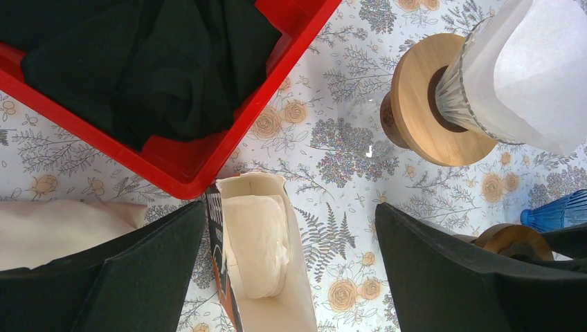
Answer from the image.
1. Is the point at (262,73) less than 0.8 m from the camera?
yes
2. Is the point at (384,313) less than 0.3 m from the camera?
no
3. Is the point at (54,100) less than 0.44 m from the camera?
yes
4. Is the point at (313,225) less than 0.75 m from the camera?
yes
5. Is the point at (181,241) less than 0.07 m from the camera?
no
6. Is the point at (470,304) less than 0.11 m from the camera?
yes
